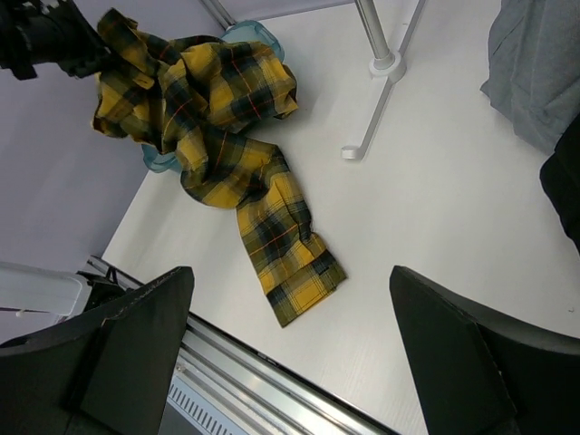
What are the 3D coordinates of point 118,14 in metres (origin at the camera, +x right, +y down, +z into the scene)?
(-0.256, -0.302, 0.511)

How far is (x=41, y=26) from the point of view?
0.44m

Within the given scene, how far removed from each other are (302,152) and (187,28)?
56.3 centimetres

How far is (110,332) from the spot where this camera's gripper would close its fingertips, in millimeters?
79

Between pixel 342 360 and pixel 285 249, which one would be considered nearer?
pixel 342 360

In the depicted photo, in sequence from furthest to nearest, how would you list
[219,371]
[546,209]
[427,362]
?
[219,371] → [546,209] → [427,362]

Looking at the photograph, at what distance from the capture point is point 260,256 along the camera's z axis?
0.58 meters

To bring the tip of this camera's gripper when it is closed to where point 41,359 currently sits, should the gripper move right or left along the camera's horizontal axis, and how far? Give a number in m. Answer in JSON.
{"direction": "left", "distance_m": 0.042}

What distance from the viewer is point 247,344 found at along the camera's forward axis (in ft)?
1.75

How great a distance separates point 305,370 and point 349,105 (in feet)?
1.44

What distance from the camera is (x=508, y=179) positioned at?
43.9 centimetres

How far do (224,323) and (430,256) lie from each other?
333 mm

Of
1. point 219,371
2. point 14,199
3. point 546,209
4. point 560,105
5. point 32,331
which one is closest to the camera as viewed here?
point 560,105

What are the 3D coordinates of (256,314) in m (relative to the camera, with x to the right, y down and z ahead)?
(-0.058, 0.144, 0.547)

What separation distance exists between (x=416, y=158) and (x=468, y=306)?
1.500 ft

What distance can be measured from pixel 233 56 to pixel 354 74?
222 millimetres

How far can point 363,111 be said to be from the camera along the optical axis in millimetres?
578

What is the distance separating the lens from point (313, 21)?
78.6cm

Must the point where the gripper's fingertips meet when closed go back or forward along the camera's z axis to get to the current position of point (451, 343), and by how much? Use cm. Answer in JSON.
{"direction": "back", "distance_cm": 6.0}

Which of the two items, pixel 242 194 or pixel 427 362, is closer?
pixel 427 362

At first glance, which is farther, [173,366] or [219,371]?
[219,371]

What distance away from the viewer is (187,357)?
57.8cm

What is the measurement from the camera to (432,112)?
1.752 feet

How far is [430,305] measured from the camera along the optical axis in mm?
102

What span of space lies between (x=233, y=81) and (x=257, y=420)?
527 mm

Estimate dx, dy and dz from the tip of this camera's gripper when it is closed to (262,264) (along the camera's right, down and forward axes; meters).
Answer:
(-0.049, 0.050, 0.426)

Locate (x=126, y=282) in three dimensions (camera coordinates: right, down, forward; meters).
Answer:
(-0.353, 0.129, 0.746)
